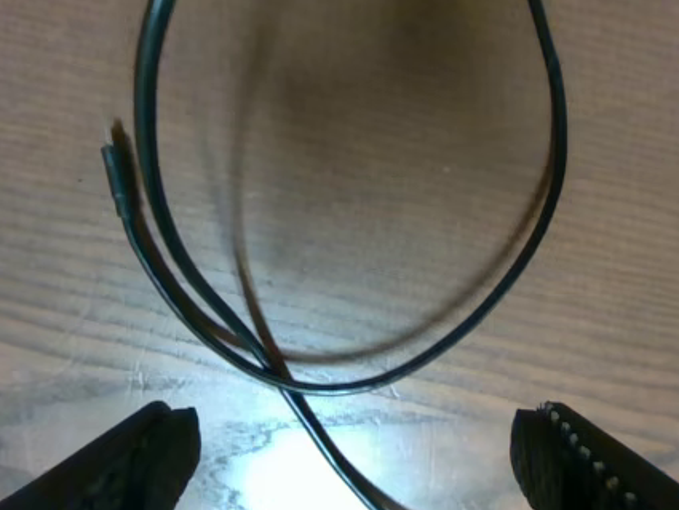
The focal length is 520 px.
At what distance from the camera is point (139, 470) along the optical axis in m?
0.08

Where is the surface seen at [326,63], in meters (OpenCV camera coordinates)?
(-0.005, -0.072, 0.193)

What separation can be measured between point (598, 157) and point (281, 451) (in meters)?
0.17

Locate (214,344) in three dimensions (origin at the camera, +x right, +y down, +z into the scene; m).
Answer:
(-0.048, 0.034, 0.202)

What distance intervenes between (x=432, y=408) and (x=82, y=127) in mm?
172

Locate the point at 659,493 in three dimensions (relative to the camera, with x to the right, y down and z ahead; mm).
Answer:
(39, 29, 61)

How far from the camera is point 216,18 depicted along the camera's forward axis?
190 millimetres

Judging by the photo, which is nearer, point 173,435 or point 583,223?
point 173,435

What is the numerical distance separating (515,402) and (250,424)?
10.8 cm

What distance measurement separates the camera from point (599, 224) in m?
0.21

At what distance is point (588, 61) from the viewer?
19.8 centimetres

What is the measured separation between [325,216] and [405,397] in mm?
79

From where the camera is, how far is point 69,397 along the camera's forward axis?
0.663 ft

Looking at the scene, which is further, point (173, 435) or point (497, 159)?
point (497, 159)

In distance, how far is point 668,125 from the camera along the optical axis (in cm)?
20.3

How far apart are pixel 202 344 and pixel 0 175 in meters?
0.10

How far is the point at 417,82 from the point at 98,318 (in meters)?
0.15

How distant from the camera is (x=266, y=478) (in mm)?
210

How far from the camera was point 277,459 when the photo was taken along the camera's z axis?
209 mm

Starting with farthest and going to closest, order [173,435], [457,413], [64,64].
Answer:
[457,413], [64,64], [173,435]

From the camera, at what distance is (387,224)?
0.20 m

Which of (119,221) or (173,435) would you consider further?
(119,221)

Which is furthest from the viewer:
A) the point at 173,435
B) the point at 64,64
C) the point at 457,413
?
the point at 457,413
